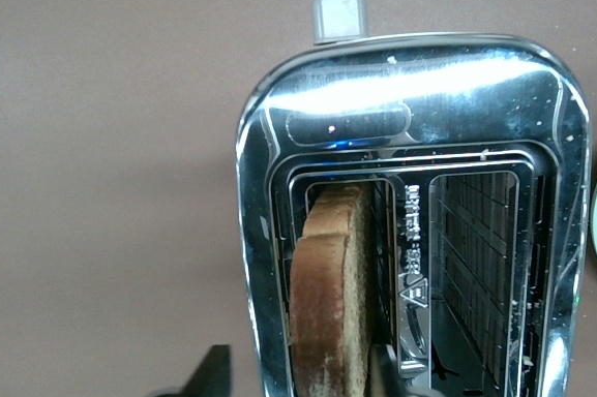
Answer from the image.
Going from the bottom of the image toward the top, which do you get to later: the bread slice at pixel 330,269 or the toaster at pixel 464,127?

the toaster

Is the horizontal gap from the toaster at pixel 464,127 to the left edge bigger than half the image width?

yes

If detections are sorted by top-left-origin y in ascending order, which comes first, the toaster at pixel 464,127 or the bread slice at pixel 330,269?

the toaster

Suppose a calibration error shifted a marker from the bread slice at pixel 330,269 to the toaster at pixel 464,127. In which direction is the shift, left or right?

right

